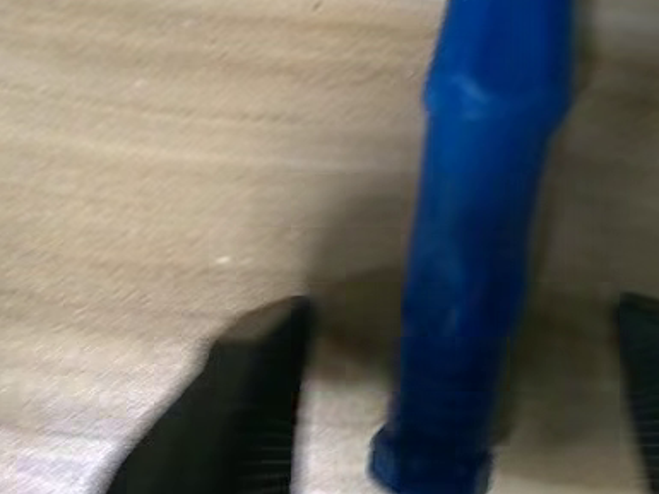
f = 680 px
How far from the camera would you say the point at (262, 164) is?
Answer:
About 0.105 meters from the camera.
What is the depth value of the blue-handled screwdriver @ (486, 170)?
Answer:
0.085 meters from the camera.
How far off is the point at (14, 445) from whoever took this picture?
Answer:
Roughly 0.109 meters.
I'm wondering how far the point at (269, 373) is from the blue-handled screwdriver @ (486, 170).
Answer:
Somewhere around 0.038 meters.
